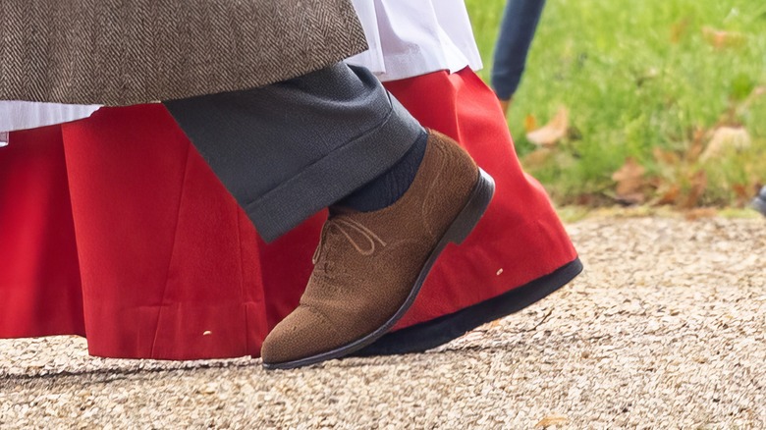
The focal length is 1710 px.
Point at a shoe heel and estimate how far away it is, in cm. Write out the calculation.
Position in the image: (472, 209)
Edge pixels: (454, 242), (491, 177)
Apparent size = √((491 - 454)² + (242 - 177)²) = 75 px
Physical size ≈ 7.5 cm
Distance from the camera = focal length · physical size / apparent size = 1710 · 7.5 / 75 = 171.0 cm
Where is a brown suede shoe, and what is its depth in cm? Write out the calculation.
Position in the image: (379, 259)
Edge pixels: (277, 367), (473, 163)
Apparent size = √((473 - 277)² + (367 - 163)²) = 283 px
Physical size ≈ 27.6 cm
Distance from the camera = focal length · physical size / apparent size = 1710 · 27.6 / 283 = 166.8 cm
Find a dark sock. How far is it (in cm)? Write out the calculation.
Position in the image: (389, 182)
Edge pixels: (355, 209), (427, 140)
Apparent size = √((427 - 355)² + (209 - 140)²) = 100 px
Physical size ≈ 9.7 cm
Distance from the camera = focal length · physical size / apparent size = 1710 · 9.7 / 100 = 165.9 cm
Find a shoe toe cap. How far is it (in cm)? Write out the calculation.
Position in the image: (300, 338)
Edge pixels: (261, 349), (334, 328)
Apparent size = √((334 - 261)² + (349 - 328)²) = 76 px
Physical size ≈ 7.3 cm
Distance from the camera = focal length · physical size / apparent size = 1710 · 7.3 / 76 = 164.2 cm
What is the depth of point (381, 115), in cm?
160.4
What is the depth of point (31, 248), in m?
1.917
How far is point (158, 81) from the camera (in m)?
1.515
